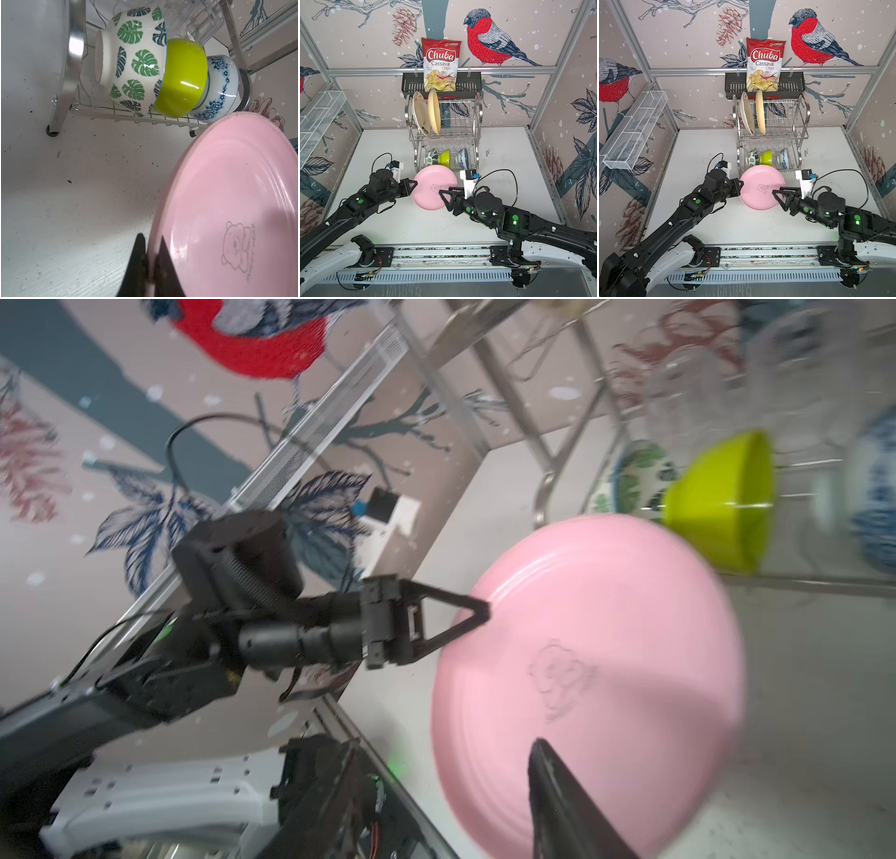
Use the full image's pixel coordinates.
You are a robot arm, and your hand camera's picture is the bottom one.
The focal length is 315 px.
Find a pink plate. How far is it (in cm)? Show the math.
Position in the image: (606, 614)
Endpoints: (433, 687), (745, 687)
Apparent size = 745 - 433 = 312 px
Real size ≈ 19.7 cm
Depth = focal length · real size / apparent size = 315 · 19.7 / 312 = 19.9 cm
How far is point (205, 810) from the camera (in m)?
0.33
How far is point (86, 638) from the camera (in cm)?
49.7
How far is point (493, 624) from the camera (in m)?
0.27
